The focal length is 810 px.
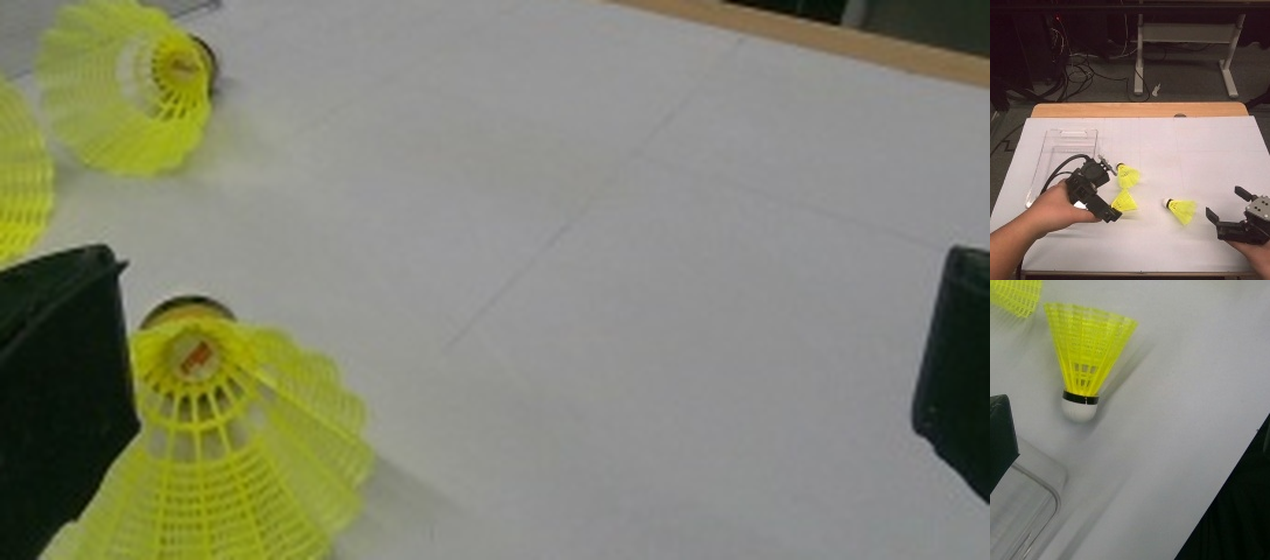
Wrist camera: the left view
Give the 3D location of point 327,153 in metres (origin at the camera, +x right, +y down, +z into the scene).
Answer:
(-0.065, -0.049, 0.307)

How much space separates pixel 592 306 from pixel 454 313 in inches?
1.64

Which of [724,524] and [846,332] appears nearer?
[724,524]

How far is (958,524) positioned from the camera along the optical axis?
0.637ft

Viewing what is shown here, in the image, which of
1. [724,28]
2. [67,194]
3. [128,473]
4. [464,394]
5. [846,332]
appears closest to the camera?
[128,473]

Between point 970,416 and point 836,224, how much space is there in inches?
8.60

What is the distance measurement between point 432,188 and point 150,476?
0.150 metres

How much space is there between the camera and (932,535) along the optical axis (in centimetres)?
19.1

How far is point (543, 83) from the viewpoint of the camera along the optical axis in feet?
1.195

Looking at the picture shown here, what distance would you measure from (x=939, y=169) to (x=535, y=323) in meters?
0.193

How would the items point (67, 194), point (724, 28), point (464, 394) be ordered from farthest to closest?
1. point (724, 28)
2. point (67, 194)
3. point (464, 394)

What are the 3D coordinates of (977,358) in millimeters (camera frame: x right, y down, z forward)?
(48, 8, 83)

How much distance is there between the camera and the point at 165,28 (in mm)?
288

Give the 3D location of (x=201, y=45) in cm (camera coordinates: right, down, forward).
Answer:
(-11.6, -9.3, 31.1)

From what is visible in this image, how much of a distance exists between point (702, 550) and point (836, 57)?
12.06 inches

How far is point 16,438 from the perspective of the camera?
0.066 meters

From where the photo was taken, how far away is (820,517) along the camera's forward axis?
0.634 feet

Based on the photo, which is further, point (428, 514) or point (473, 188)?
point (473, 188)

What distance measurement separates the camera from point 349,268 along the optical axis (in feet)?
0.830

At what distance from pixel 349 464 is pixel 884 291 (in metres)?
0.180

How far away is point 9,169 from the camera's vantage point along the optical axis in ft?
0.834

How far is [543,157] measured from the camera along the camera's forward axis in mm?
314

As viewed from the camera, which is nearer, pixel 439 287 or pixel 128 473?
pixel 128 473
